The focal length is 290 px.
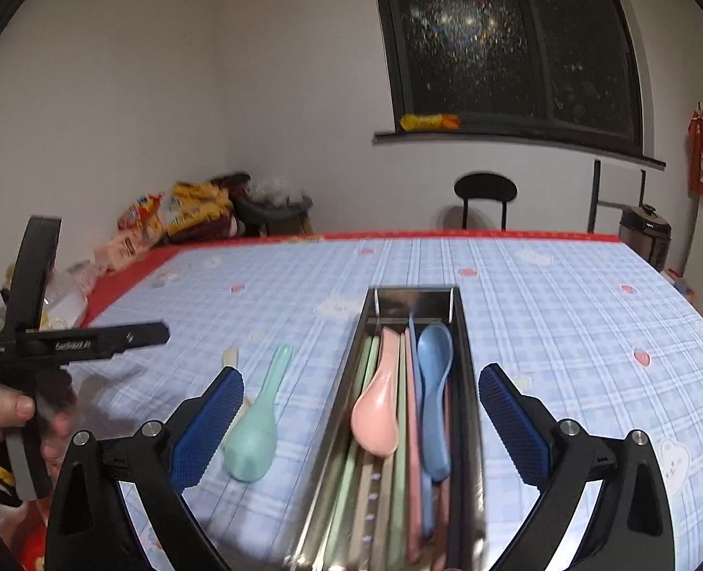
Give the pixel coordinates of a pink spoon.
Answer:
(377, 413)

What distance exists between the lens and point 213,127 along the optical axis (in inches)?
45.02

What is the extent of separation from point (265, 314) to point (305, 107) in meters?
1.117

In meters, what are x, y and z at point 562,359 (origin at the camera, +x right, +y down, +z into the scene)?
(0.205, 0.072, 0.224)

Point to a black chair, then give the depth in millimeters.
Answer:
(485,196), 973 millimeters

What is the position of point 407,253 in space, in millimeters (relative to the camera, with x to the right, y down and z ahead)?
(94, -53, 477)

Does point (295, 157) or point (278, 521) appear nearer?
point (278, 521)

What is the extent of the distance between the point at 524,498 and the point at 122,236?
1.008m

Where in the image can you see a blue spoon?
(434,395)

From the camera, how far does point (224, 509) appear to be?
147 mm

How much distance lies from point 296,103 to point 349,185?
0.462 m

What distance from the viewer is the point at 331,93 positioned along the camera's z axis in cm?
106.8

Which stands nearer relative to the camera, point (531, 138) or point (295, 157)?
point (531, 138)

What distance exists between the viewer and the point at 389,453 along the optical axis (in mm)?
165

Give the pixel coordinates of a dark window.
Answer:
[512,49]

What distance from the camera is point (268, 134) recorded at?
47.20 inches

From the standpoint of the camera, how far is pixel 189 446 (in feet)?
0.210

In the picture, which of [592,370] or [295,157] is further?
[295,157]

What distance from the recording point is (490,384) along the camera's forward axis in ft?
0.312

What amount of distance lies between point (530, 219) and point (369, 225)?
762 millimetres

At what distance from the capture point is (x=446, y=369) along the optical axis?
22.3cm
